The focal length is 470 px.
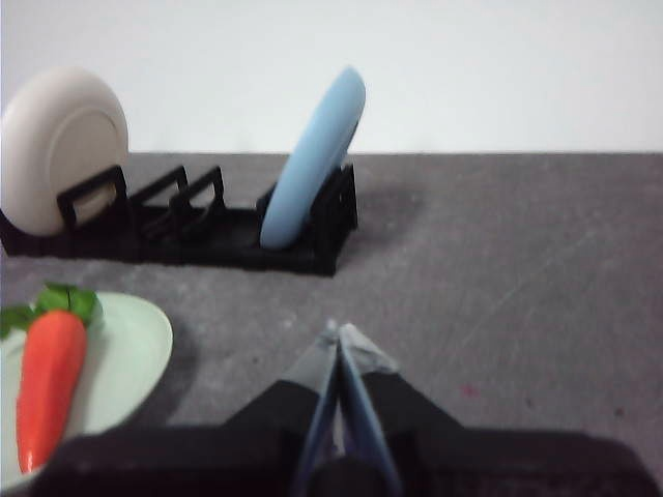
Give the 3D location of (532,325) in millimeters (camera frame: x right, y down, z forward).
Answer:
(153, 62, 371)

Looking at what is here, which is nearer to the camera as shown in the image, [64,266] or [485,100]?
[64,266]

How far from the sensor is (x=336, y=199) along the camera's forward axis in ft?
1.531

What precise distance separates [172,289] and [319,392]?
40.3cm

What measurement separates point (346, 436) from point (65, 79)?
50.4 cm

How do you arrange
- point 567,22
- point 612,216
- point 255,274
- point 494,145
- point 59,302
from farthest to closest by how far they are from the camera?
point 494,145, point 567,22, point 612,216, point 255,274, point 59,302

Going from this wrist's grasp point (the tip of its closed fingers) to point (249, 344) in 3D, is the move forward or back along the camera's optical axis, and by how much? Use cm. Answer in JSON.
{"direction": "forward", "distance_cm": 24.6}

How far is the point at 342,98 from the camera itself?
389 millimetres

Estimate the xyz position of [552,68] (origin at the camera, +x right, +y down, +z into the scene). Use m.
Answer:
(0.308, -0.258, 0.679)

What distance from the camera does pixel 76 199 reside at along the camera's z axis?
52.5 cm

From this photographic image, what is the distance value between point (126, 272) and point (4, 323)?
0.127 metres

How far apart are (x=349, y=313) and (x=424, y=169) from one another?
14.44 inches

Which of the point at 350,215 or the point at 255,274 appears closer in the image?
the point at 255,274

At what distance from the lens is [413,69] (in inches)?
28.38

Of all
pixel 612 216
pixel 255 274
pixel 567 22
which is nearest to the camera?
pixel 255 274

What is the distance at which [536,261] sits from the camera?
45.2 centimetres

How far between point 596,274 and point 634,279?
0.030m

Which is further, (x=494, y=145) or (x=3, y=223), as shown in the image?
(x=494, y=145)

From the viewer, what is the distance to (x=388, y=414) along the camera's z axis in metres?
0.084

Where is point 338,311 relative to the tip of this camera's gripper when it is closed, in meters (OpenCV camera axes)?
(-0.001, 0.030, 0.273)

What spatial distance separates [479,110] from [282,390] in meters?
0.716

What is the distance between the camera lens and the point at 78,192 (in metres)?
0.524

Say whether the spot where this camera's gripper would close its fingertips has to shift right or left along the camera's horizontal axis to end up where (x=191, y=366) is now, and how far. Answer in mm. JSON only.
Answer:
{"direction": "left", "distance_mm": 115}

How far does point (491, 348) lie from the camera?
352 millimetres

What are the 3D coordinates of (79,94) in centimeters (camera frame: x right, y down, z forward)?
(-27.0, -15.8, 48.7)

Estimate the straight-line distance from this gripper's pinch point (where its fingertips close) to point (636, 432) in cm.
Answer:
24.3

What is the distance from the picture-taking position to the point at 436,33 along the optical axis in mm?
691
